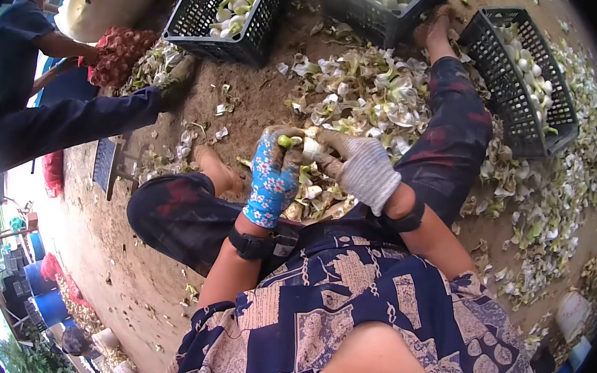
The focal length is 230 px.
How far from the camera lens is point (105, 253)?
3.465 feet

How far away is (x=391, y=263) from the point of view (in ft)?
0.923

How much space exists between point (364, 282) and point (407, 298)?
2.58 inches

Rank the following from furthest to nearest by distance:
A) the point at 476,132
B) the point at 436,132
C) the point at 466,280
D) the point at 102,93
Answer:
the point at 102,93
the point at 436,132
the point at 476,132
the point at 466,280

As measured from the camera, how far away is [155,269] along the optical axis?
0.911 meters

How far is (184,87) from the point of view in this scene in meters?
0.723

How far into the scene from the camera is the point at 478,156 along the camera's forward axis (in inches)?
12.83

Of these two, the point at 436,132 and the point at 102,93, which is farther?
the point at 102,93

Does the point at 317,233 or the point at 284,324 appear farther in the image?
the point at 317,233

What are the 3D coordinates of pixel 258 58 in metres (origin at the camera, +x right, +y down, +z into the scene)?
(-0.120, -0.407, 0.624)

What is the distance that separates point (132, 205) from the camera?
305 millimetres

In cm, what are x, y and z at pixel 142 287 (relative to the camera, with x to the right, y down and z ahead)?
(-89.9, 58.6, 97.5)

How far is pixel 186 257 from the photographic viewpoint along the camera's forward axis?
32.6cm

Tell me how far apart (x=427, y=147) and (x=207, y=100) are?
2.356 feet

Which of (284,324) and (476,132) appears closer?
(284,324)

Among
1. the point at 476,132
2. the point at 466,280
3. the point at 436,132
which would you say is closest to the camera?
the point at 466,280

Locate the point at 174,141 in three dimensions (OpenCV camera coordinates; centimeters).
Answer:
(-49.3, -18.5, 78.8)

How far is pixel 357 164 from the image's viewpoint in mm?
266

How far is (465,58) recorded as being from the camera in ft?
1.497

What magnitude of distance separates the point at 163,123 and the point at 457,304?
3.401 ft

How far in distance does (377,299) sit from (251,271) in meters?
0.188

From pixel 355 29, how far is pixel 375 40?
80 millimetres

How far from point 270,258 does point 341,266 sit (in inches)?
4.52
